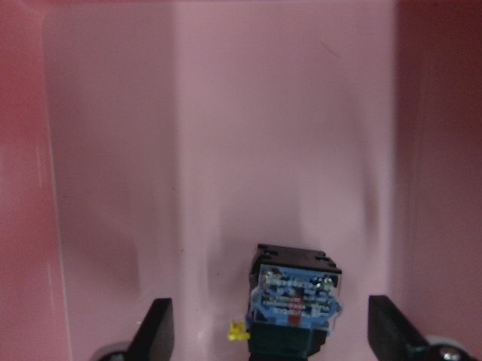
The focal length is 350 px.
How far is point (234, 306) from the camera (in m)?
0.170
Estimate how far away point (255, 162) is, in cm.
16.1
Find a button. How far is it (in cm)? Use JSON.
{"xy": [295, 294], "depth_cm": 13.8}
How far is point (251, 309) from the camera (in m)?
0.142
